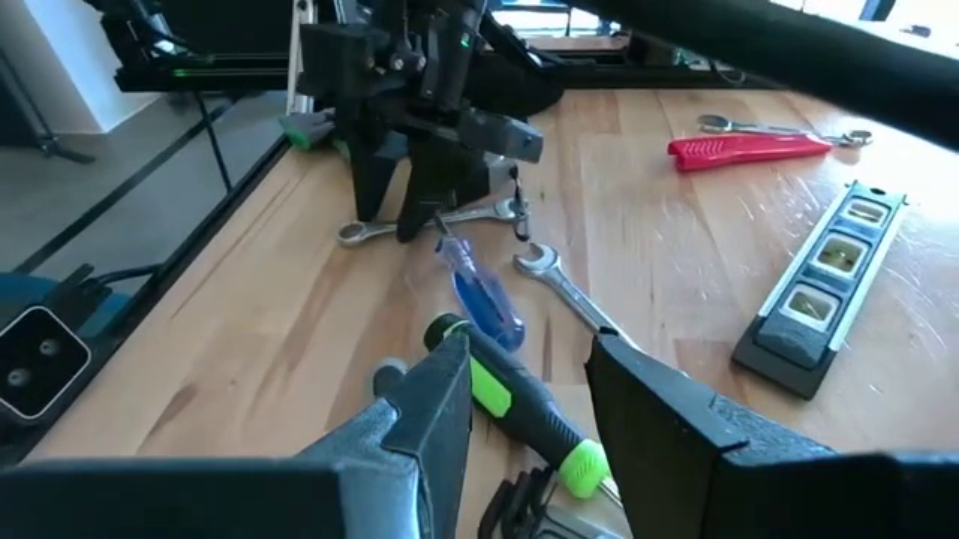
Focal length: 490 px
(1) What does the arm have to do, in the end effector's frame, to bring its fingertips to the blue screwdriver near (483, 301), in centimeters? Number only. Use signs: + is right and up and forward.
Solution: [-1.4, -5.8, 15.7]
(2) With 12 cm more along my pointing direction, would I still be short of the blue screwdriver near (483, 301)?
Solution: Yes.
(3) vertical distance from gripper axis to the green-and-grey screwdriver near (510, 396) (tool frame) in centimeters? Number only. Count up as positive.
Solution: -7.2
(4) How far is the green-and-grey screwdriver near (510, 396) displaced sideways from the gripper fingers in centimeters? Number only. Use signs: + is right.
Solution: -0.1
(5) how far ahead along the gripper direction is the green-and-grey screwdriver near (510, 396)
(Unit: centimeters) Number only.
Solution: 8.6
